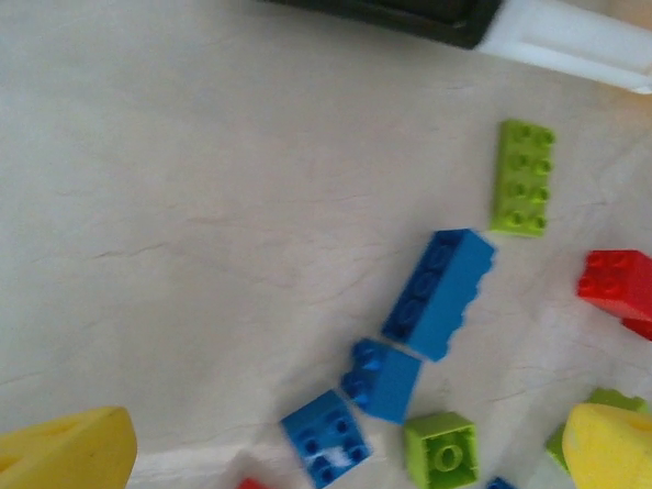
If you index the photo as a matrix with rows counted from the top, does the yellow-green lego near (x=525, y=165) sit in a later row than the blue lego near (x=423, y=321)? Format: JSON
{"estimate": "no"}

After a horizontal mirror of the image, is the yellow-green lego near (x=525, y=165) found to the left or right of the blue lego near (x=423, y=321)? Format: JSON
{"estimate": "left"}

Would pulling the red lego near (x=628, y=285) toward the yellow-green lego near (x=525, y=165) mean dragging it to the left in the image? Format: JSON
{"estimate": "yes"}

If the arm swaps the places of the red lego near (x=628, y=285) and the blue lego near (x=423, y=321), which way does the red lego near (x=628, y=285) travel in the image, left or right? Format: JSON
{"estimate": "left"}

